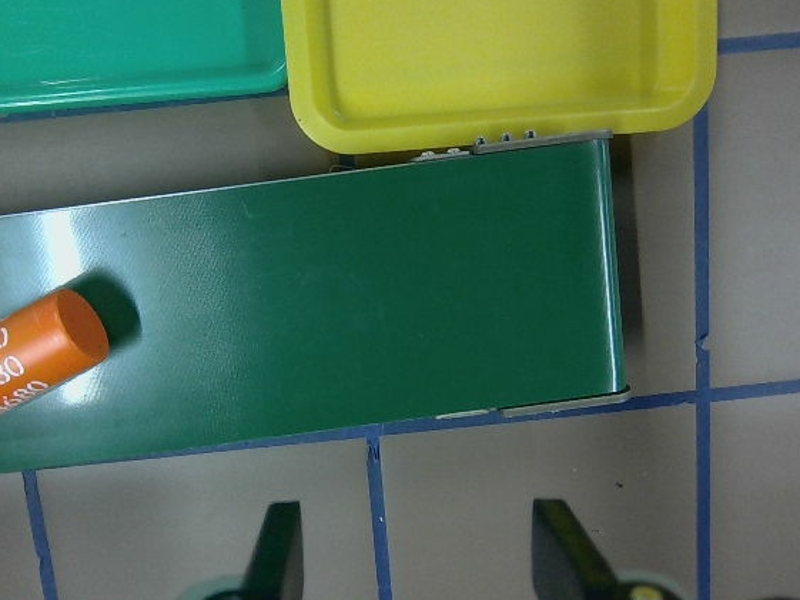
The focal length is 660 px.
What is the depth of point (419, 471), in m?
0.48
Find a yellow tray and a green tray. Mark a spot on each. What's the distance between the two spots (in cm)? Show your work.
Yellow tray: pixel (418, 52), depth ≈ 43.2 cm
Green tray: pixel (441, 287), depth ≈ 38.8 cm
Gap across the image ≈ 15.4 cm
Depth gap = 43.2 - 38.8 = 4.4 cm
Straight-line distance = √(gap across the image² + depth gap²) = √(15.4² + 4.4²) = 16.0 cm
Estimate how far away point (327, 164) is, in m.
0.44
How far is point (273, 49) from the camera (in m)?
0.43
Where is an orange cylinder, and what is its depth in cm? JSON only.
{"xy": [32, 351], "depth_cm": 36.2}
